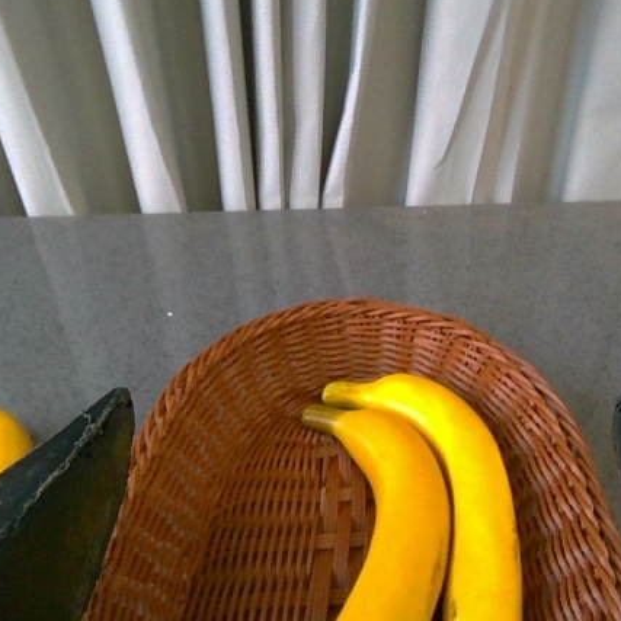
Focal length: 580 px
### Where is the banana basket at <246, 519> relative to the curved banana at <399, 585> in the image, left or right?
left

### Which side of the frame should the large banana at <486, 576> be slid toward to align with the gripper?
left

### After a forward step of 10 in, would the gripper's fingertips sit beyond the banana basket at <246, 519>? Answer yes or no.
yes

